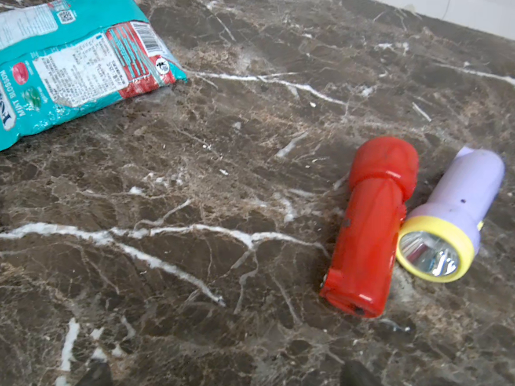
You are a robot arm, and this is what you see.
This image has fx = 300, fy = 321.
The estimate for the length of the outer red flashlight near (383, 173) is 12 cm.
Straight-line distance, the outer red flashlight near (383, 173) to the lilac flashlight near (439, 231): 5 cm.
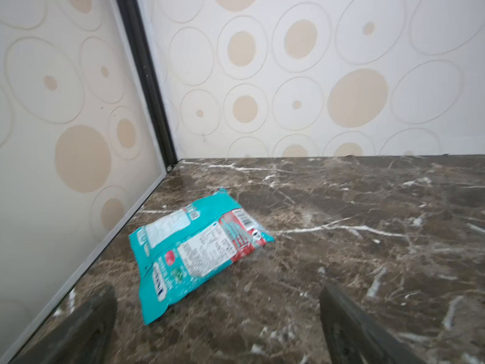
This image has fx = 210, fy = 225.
The estimate for the length of the teal snack packet near (197, 240) is 15 cm.
